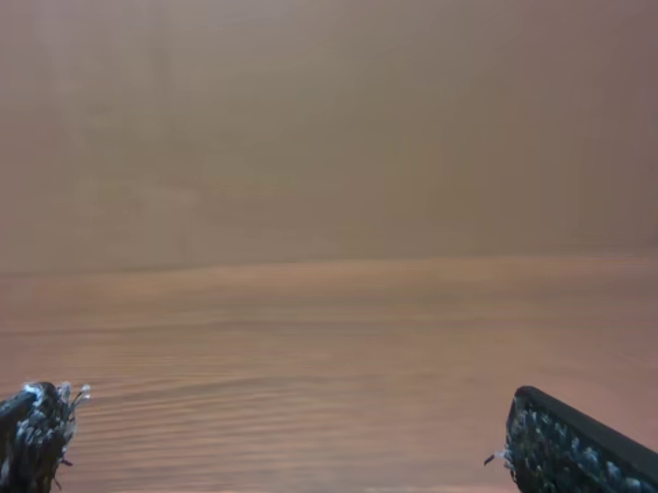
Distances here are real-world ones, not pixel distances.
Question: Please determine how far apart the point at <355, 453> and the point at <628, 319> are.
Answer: I get 33.8 centimetres.

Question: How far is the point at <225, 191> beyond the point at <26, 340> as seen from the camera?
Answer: Just about 13.4 centimetres.

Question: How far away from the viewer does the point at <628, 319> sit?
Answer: Approximately 48.5 centimetres.

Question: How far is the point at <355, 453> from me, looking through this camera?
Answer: Approximately 32.9 centimetres.

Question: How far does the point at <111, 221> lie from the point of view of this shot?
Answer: About 61.5 centimetres.

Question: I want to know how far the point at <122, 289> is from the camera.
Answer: About 58.3 centimetres.

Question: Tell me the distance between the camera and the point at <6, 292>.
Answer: 58.5 centimetres from the camera.

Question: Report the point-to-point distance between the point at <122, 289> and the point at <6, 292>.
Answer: roughly 17.2 centimetres

